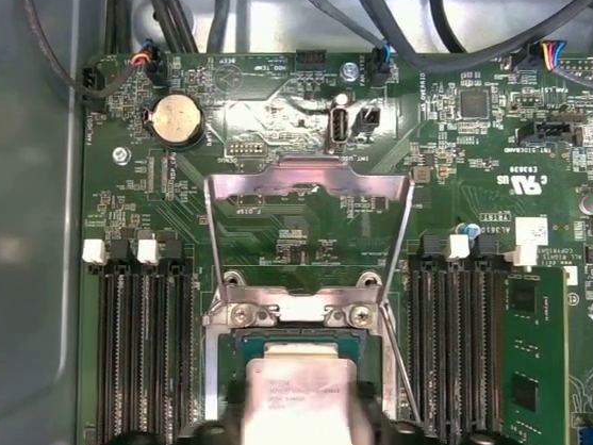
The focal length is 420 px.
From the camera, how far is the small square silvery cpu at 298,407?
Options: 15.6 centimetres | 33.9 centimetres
15.6 centimetres

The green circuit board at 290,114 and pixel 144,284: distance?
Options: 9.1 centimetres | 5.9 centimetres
9.1 centimetres

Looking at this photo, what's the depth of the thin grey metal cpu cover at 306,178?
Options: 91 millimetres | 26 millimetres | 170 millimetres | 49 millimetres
170 millimetres

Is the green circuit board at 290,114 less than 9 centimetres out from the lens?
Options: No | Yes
No

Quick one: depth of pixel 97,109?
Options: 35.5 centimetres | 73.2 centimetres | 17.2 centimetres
17.2 centimetres

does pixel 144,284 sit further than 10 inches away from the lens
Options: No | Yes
No

